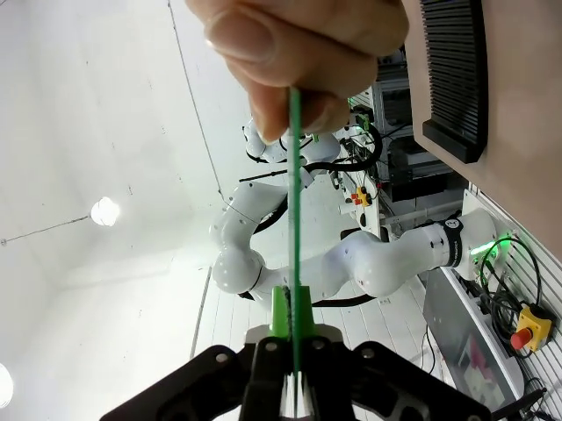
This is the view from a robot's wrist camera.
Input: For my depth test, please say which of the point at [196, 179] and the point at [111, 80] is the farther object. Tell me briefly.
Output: My answer is the point at [196, 179].
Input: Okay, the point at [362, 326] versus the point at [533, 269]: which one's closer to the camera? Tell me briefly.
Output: Looks like the point at [533, 269].
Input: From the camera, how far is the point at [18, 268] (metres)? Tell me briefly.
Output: Its depth is about 3.50m.
